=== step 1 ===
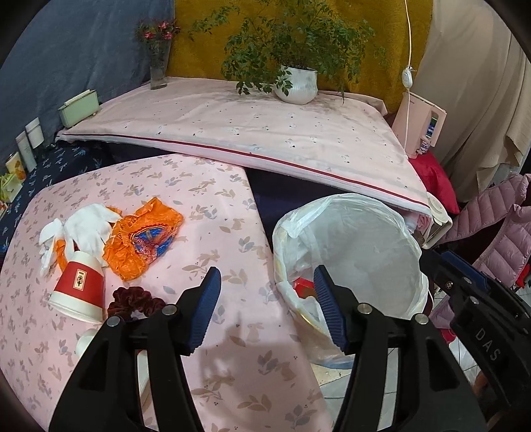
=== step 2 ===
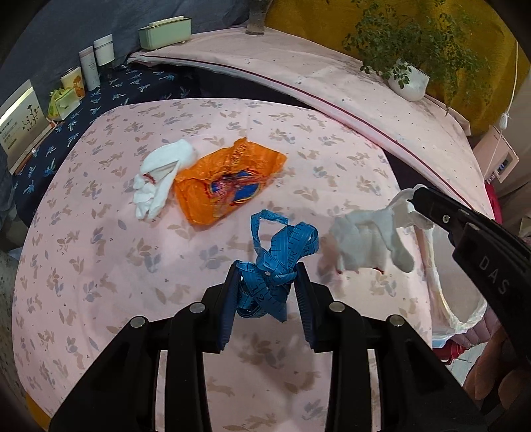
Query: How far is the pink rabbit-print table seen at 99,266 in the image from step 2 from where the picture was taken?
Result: roughly 7.1 in
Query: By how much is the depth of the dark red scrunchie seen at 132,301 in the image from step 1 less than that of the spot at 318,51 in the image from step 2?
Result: 17.7 in
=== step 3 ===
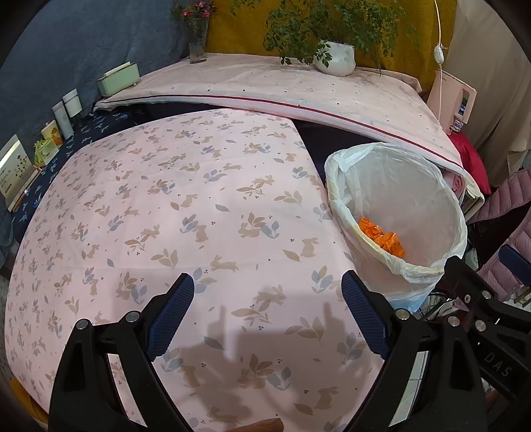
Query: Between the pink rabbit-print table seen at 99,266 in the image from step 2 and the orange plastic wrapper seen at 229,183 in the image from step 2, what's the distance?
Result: roughly 7.9 in
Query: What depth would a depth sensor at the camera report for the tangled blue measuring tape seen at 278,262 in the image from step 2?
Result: roughly 4.5 in
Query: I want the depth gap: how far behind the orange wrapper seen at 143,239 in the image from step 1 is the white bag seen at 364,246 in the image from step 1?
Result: roughly 4.9 in
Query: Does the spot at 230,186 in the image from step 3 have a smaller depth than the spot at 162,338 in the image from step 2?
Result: no
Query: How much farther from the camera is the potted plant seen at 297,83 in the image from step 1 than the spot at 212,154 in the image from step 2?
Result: 12.3 in
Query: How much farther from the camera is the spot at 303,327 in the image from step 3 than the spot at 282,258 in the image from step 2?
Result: 1.9 in
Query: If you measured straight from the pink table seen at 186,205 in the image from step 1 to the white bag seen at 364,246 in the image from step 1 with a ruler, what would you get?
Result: roughly 13.7 in
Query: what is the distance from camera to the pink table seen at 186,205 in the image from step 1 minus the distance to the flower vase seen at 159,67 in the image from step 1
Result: roughly -17.3 in
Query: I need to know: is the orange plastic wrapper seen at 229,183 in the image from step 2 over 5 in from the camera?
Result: yes
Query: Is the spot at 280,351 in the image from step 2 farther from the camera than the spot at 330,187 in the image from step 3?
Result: no
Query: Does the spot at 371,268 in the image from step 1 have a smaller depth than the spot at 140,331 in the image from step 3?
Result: no
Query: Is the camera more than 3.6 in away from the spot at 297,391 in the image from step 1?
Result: yes
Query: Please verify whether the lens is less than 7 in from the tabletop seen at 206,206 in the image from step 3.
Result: no
